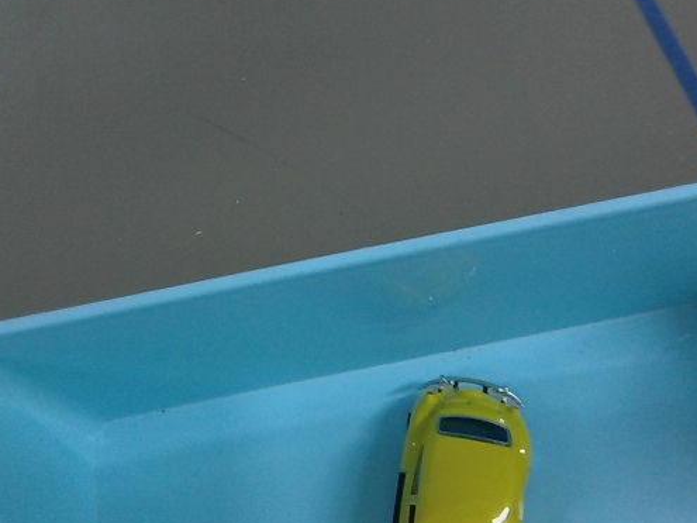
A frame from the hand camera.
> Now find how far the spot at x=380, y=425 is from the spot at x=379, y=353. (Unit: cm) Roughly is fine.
3
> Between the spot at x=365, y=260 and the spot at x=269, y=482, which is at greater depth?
spot at x=269, y=482
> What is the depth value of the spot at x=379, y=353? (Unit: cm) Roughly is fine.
28
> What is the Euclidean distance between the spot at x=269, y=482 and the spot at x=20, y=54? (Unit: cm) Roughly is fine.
29
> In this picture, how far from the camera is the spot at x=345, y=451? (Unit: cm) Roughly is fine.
28
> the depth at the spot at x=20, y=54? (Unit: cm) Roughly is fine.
38
